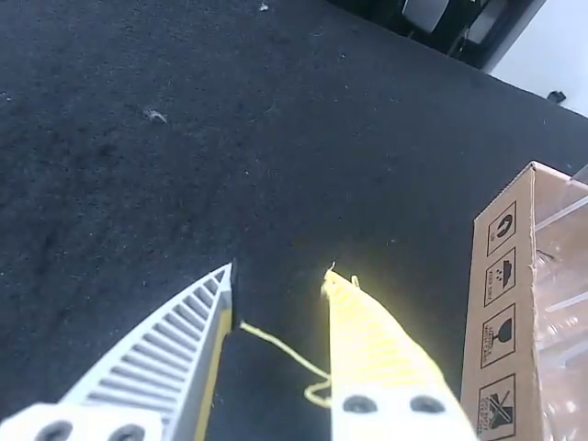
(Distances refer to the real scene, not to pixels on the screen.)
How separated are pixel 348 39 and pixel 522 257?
0.806 feet

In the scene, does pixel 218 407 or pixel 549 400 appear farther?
pixel 549 400

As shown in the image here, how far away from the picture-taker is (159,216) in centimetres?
20.9

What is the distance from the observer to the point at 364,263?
0.727 feet

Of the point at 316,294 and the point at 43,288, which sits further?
the point at 316,294

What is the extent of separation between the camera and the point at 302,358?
0.18 m

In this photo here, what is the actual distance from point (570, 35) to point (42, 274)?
1449mm

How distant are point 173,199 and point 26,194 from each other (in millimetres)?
67

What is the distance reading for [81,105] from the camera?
243 mm

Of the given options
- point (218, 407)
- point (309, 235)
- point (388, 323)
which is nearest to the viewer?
point (388, 323)

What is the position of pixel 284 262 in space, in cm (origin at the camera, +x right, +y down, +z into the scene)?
(0.1, 2.4, 21.0)

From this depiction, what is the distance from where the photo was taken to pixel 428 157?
0.951 ft

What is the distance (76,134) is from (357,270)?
0.553 ft

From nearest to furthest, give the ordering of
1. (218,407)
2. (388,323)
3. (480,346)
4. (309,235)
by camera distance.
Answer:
(388,323)
(218,407)
(480,346)
(309,235)

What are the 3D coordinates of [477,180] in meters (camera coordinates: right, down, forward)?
(0.134, -0.023, 0.288)

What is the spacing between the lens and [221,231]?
0.21 metres

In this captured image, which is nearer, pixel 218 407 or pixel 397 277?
pixel 218 407

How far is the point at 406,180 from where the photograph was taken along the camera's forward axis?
270 mm

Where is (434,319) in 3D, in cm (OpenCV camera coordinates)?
(7.6, 5.3, 21.1)

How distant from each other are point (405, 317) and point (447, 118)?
18.4 centimetres

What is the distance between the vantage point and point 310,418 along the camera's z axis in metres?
0.17

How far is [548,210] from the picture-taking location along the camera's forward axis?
22.8 centimetres

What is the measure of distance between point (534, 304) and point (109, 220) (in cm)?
19.1
